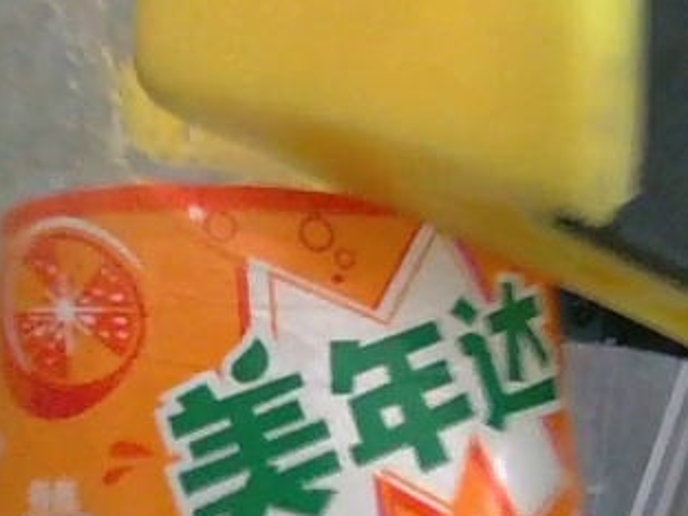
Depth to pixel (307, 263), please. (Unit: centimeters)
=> 6.5 cm
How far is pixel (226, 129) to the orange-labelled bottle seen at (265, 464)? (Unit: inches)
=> 1.0 in
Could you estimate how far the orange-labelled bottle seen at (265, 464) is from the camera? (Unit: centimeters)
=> 6.2 cm
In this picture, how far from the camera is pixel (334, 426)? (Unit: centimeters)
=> 6.3 cm
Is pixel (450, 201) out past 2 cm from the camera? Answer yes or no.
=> Yes
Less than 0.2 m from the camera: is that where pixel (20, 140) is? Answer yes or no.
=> Yes
